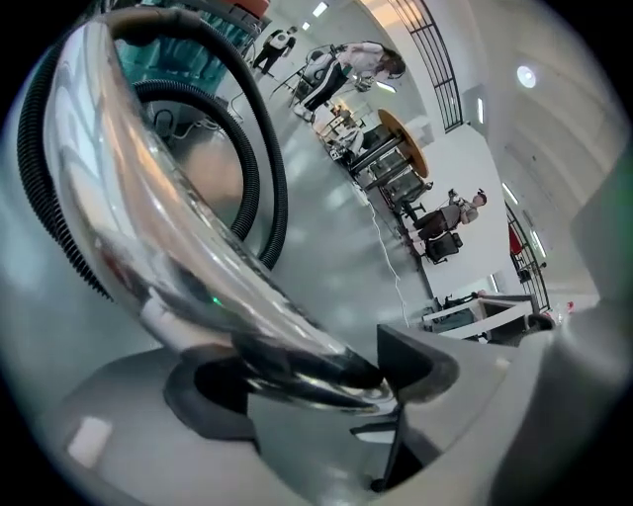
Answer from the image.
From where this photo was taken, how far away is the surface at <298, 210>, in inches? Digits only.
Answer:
19.3
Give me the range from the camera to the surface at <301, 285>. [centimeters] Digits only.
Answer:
36.0
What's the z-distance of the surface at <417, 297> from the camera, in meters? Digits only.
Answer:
1.571
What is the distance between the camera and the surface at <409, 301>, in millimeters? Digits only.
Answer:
1144
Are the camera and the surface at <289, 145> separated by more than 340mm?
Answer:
yes
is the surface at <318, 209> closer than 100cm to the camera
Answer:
yes
